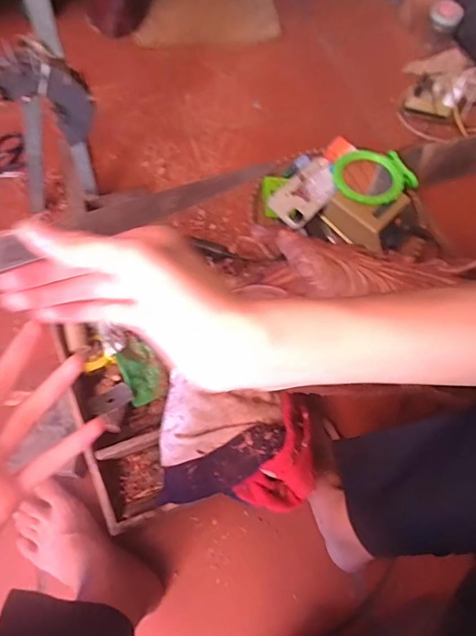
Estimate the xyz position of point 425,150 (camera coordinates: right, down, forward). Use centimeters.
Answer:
(34.6, -30.8, 80.5)

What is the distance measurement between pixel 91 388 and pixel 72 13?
93.3 centimetres

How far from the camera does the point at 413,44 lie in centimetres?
105.5

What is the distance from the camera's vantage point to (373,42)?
3.498 ft

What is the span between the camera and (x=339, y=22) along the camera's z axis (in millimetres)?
1086

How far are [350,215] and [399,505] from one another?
20.04 inches

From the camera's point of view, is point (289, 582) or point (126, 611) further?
point (289, 582)

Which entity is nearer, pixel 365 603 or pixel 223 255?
pixel 365 603

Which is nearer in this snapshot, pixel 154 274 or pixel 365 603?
pixel 154 274

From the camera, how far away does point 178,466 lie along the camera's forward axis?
53.1 centimetres

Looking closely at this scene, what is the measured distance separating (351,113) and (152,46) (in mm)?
494

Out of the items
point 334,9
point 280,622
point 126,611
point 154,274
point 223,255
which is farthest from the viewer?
point 334,9

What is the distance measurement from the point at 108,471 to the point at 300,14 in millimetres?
1121

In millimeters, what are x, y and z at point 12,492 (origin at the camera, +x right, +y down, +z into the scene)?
(-141, 109, 274)

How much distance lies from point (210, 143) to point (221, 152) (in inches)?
1.28

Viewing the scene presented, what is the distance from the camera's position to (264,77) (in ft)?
3.310

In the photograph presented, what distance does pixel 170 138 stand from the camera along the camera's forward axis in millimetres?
930

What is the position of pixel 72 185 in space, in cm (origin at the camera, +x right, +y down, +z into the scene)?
(-31.1, -24.9, 82.2)

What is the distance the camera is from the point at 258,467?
0.498 meters

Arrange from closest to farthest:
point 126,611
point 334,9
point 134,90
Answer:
point 126,611 → point 134,90 → point 334,9

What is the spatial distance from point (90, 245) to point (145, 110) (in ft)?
2.808

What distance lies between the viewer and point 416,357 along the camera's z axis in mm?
243

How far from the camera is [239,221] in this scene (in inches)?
33.25
